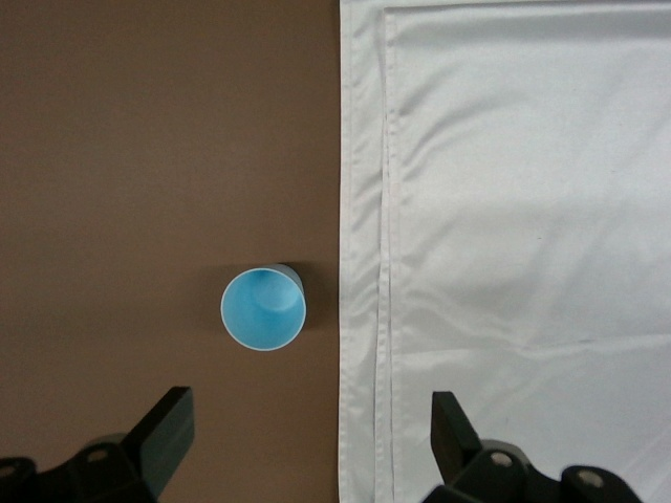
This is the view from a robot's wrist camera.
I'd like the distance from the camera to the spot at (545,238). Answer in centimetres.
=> 43.6 cm
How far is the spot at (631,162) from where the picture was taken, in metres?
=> 0.425 m
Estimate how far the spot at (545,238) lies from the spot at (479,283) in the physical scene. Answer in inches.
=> 3.4 in
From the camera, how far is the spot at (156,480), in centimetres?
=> 12.2 cm
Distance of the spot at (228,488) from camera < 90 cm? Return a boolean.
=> true
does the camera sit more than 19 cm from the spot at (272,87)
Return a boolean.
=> true
